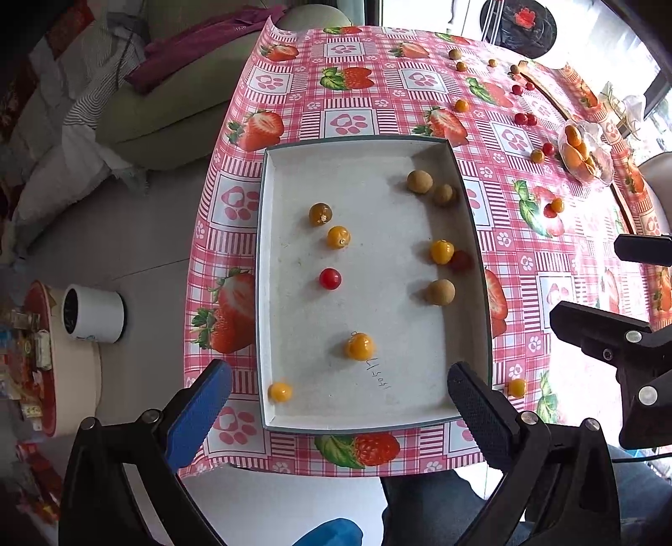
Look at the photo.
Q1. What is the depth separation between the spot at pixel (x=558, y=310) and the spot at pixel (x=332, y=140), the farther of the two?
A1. about 16.9cm

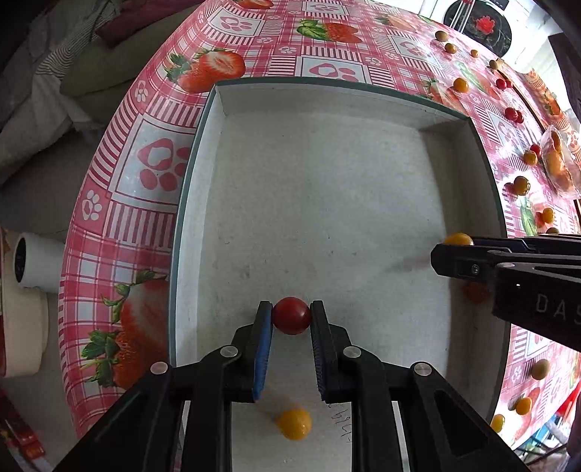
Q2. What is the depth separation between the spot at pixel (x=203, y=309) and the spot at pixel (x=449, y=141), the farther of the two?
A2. about 3.4cm

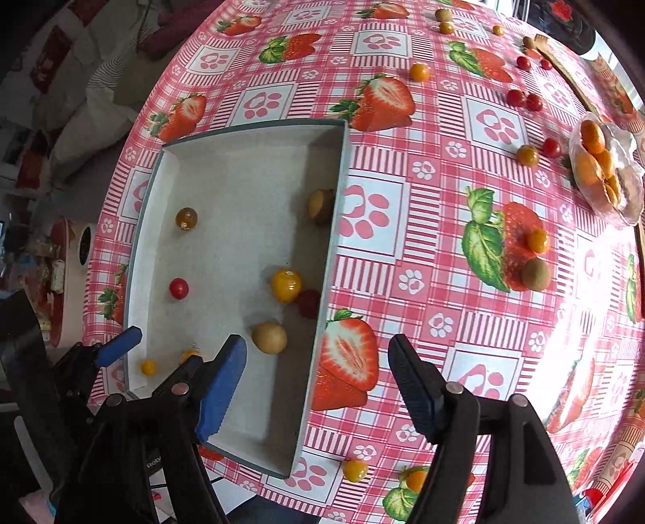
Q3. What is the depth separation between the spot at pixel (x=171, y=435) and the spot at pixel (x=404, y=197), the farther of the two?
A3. about 13.4cm

